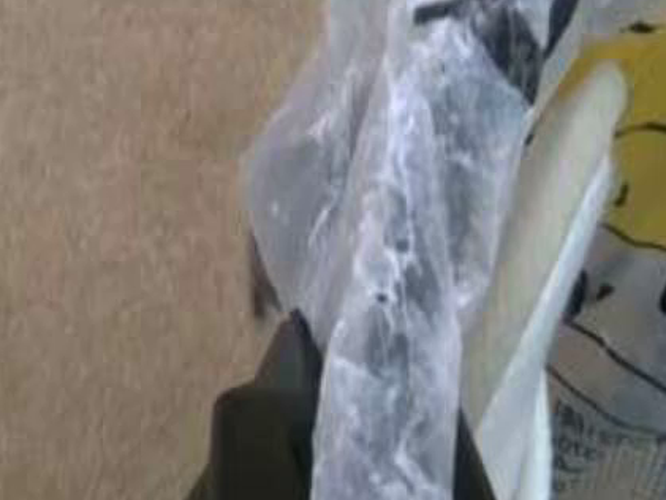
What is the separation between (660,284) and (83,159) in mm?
348

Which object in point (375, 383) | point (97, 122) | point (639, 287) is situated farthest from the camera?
point (97, 122)

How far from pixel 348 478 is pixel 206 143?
396mm

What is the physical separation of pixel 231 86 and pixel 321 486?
0.42 meters

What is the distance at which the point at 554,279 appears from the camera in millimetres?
146

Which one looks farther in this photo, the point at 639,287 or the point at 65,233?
the point at 65,233

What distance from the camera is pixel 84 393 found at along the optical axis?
0.40 metres

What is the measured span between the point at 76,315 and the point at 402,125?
0.34m

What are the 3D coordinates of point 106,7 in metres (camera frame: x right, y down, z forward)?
(-0.147, -0.118, 0.507)

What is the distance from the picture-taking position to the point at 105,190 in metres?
0.45

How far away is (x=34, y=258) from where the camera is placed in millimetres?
428

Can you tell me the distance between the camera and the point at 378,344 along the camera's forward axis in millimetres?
103

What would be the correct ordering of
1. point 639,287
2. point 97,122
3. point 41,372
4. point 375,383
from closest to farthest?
point 375,383
point 639,287
point 41,372
point 97,122

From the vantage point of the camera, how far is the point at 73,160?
1.501 feet

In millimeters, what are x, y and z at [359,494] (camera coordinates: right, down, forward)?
(4, 23, 97)

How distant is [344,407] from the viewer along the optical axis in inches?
3.97

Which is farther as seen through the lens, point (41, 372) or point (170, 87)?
point (170, 87)

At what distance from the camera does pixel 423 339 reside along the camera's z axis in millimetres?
104

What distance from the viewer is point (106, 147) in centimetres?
46.5

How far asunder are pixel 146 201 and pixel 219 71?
8.7cm

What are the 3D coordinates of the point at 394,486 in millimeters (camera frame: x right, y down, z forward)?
(8, 23, 98)

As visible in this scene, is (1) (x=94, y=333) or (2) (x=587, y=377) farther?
(1) (x=94, y=333)

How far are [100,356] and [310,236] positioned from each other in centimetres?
28.9
